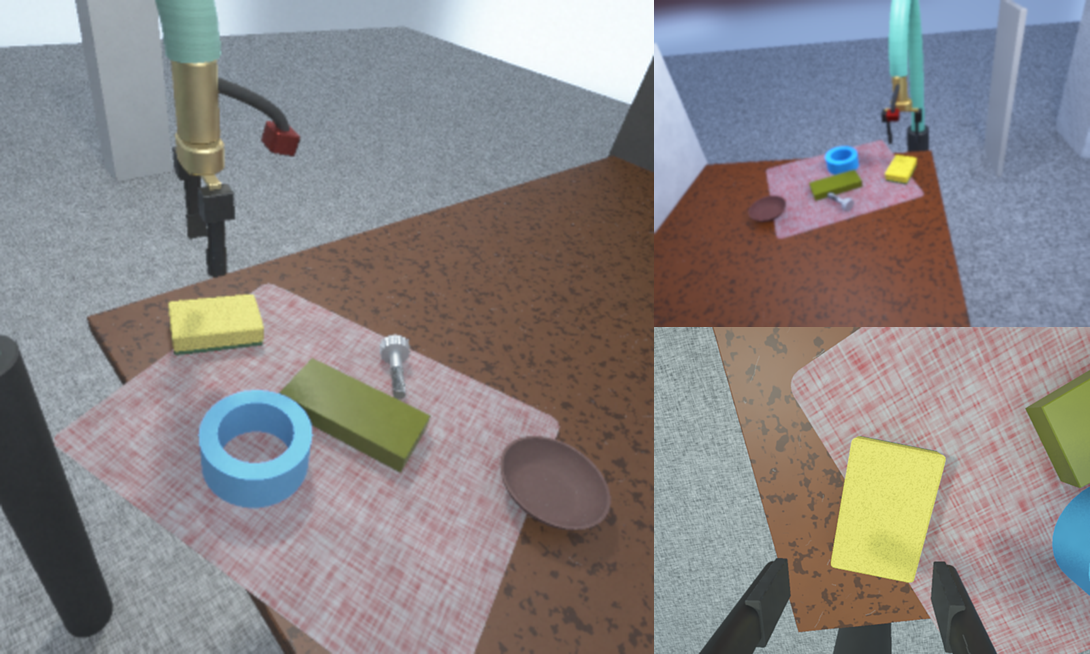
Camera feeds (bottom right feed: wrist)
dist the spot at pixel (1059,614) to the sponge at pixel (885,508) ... 21.3 cm
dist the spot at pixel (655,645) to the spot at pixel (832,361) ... 153.4 cm
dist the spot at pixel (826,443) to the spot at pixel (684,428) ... 93.2 cm
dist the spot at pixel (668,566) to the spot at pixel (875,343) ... 124.8 cm
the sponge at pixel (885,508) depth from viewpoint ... 22.0 cm
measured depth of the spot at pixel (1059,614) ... 27.2 cm
